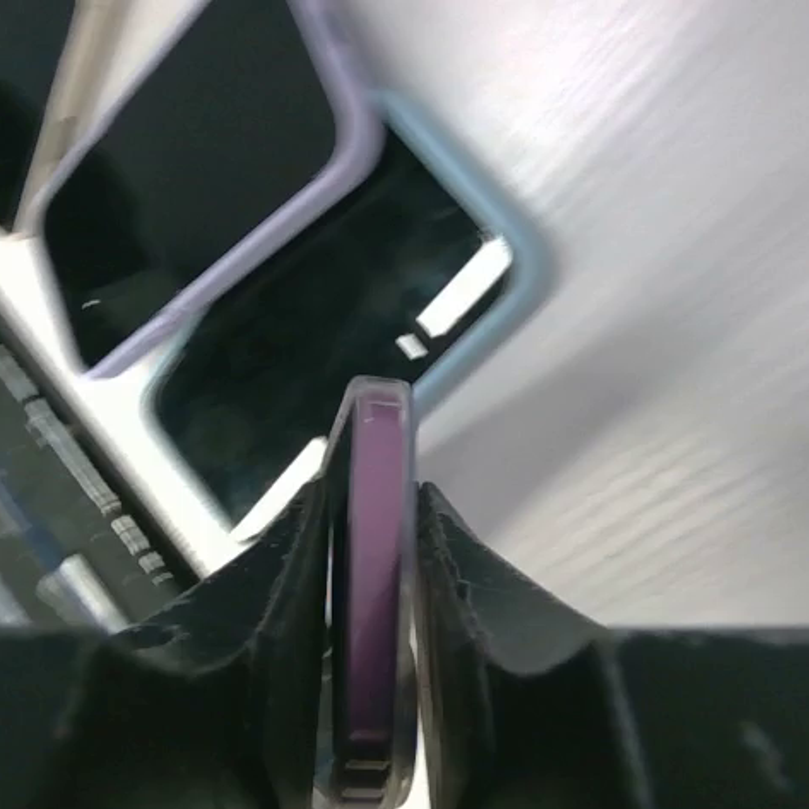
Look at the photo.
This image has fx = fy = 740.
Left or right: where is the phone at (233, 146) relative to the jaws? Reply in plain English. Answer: Measured against the claw, the phone at (233, 146) lies left.
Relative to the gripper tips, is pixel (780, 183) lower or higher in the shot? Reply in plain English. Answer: Pixel (780, 183) is higher in the shot.
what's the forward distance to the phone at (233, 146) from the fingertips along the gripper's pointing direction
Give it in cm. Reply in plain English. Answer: The approach depth from the fingertips to the phone at (233, 146) is about 11.3 cm.
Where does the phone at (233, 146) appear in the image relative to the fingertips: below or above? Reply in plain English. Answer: In the image, the phone at (233, 146) is above the fingertips.
